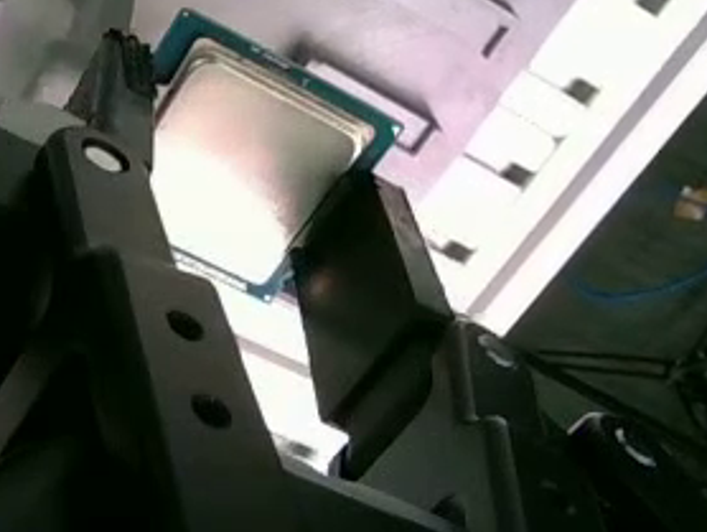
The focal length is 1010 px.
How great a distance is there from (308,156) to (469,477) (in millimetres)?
63

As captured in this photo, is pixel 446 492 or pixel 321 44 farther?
pixel 321 44

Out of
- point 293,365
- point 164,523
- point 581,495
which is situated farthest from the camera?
point 293,365

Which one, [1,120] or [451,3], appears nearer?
[1,120]

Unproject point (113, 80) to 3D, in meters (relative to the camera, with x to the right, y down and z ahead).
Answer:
(-0.034, -0.026, 0.139)

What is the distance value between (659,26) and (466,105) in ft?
0.25

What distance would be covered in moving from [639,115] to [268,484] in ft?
1.18

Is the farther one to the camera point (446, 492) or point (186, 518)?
point (446, 492)

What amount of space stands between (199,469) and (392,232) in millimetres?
75

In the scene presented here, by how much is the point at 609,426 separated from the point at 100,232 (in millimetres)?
67

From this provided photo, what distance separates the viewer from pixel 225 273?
16.4cm

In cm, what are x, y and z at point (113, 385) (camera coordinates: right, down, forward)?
(-2.0, 1.0, 8.2)

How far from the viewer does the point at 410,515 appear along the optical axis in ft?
0.31

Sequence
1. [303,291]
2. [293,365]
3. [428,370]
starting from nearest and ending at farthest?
1. [428,370]
2. [303,291]
3. [293,365]

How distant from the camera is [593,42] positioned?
0.39 m

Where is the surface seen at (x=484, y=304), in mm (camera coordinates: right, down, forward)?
(54, 16, 445)

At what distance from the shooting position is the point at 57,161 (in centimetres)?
10.8

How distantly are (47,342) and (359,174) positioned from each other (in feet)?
0.23

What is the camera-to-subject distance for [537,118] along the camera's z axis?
0.40 meters

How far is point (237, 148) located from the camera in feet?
0.49

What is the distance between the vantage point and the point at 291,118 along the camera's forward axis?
14.7 cm

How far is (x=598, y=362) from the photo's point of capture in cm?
155.5

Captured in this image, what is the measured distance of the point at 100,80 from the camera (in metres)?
0.14
